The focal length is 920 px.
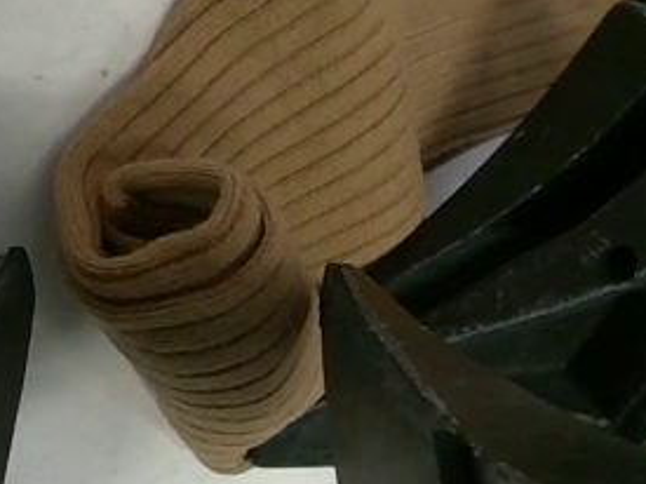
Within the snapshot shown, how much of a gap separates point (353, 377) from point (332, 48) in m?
0.078

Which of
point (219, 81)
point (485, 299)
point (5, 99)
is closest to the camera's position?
point (5, 99)

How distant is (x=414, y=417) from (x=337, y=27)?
0.331ft

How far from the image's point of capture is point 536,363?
0.650 ft

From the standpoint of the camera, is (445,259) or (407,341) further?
(445,259)

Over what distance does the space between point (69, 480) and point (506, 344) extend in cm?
8.9

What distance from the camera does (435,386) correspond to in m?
0.095

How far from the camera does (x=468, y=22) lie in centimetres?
22.7

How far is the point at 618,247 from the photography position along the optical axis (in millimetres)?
182

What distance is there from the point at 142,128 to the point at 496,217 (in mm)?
78

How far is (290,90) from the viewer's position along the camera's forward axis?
172 millimetres

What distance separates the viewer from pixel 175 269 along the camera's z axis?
14.0 centimetres

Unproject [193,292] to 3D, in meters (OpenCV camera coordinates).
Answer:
(-0.020, 0.008, 0.143)

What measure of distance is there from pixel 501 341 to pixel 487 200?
1.19 inches

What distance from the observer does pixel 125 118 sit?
0.152 metres

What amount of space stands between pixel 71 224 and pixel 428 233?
3.18 inches

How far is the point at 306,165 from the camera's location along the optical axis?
0.182 meters

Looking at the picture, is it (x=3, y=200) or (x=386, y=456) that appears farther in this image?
(x=3, y=200)

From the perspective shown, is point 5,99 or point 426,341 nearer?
point 426,341

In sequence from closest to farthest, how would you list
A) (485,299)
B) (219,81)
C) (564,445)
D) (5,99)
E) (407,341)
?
(564,445), (407,341), (5,99), (219,81), (485,299)

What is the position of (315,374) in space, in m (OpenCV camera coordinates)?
(-0.002, 0.024, 0.173)

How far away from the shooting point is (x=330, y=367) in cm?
13.7

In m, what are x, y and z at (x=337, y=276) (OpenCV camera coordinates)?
(0.002, 0.005, 0.136)
